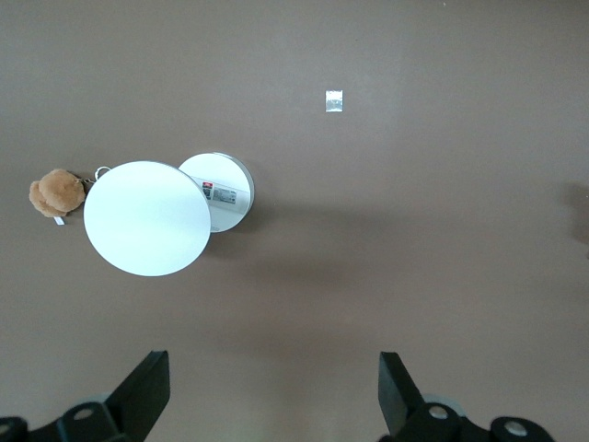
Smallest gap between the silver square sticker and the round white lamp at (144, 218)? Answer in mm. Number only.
144
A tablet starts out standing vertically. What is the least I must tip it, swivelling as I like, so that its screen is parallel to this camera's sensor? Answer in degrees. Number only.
77
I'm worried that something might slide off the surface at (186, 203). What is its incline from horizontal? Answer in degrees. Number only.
12
